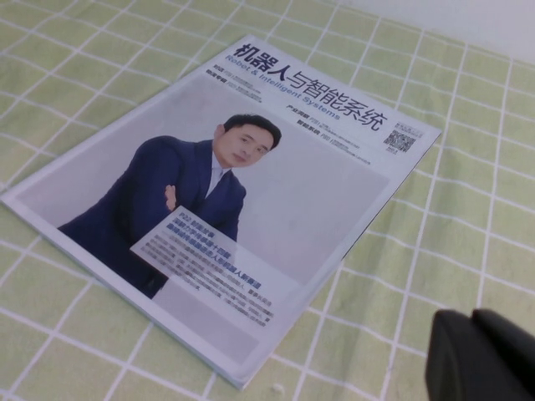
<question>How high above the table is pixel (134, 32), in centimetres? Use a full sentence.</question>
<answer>Relative to the table, the height of pixel (134, 32) is 0.0cm.</answer>
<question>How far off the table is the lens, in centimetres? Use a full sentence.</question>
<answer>The camera is 29.7cm above the table.</answer>
